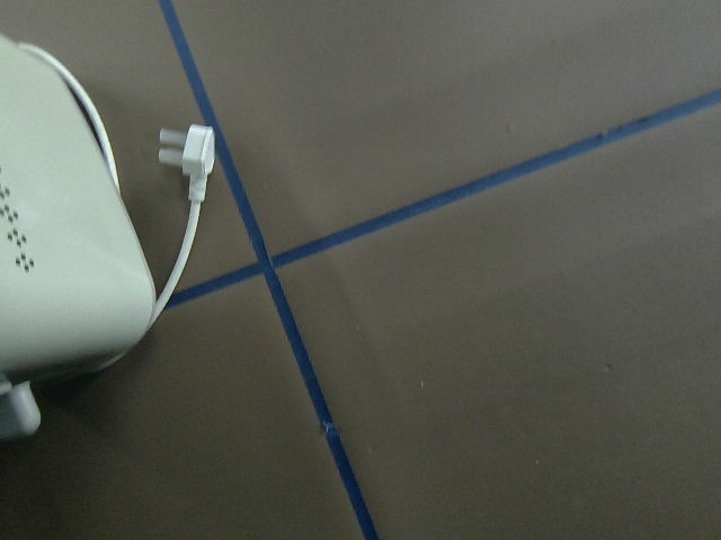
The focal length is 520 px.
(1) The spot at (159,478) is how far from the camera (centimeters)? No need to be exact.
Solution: About 40 cm.
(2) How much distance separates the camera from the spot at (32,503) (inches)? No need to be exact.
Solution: About 16 in.
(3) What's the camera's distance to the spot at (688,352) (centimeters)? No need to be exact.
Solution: About 37 cm.
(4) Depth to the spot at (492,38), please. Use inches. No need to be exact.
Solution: About 15 in.
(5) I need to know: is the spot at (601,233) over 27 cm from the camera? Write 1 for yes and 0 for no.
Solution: 1
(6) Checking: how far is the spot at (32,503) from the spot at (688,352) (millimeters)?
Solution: About 503 mm.
